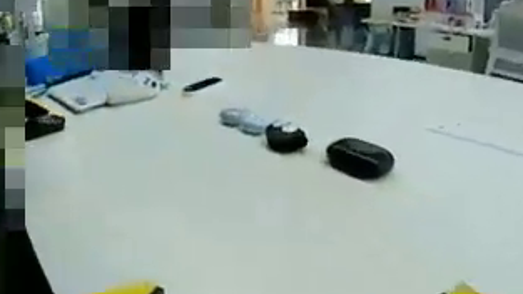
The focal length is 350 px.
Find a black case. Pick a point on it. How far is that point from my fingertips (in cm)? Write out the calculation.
Where the fingertips would meet: at (336, 270), depth ≈ 12.8 cm
Black case: at (361, 159), depth ≈ 43.5 cm
Ahead = object depth − fingertip depth = 43.5 − 12.8 = 30.7 cm
Right of the fingertips ≈ 5.7 cm
Down from the fingertips ≈ -1.4 cm
Total distance = √(ahead² + right² + down²) = √(30.7² + 5.7² + (-1.4)²) = 31.3 cm
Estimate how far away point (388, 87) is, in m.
0.852
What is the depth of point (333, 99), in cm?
75.5
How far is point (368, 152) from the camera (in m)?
0.439
